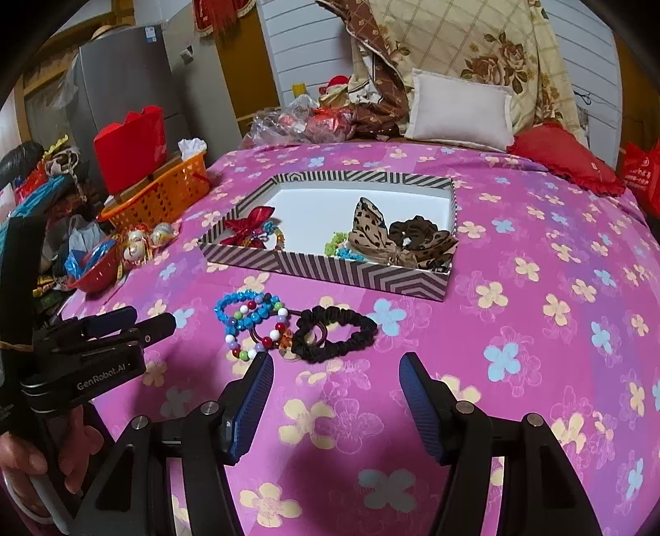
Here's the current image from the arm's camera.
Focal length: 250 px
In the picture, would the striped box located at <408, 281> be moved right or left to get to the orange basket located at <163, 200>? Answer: left
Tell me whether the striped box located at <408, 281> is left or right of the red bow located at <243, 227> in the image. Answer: right
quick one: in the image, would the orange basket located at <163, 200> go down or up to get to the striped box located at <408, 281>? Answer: down
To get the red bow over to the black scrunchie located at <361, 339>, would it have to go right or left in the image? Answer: right
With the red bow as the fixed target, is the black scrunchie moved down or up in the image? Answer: up
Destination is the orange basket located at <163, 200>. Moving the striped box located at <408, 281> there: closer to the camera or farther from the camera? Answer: farther
